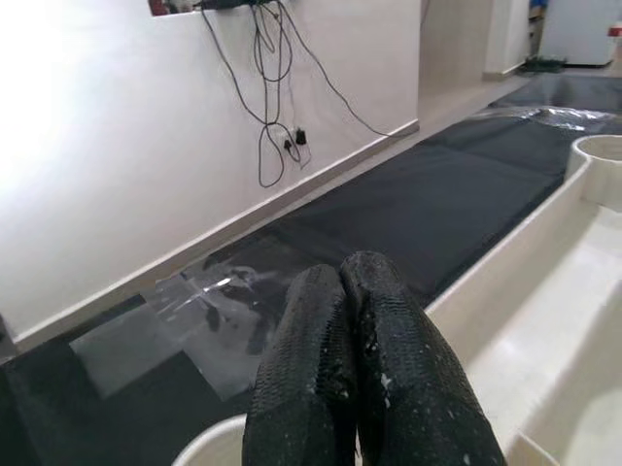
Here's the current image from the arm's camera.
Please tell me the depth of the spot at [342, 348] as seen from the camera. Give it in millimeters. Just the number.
66
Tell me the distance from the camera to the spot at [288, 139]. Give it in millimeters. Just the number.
1687
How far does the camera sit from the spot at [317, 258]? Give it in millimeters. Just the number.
324
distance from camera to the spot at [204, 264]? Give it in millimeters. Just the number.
330
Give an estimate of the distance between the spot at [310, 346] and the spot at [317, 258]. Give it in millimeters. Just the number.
261
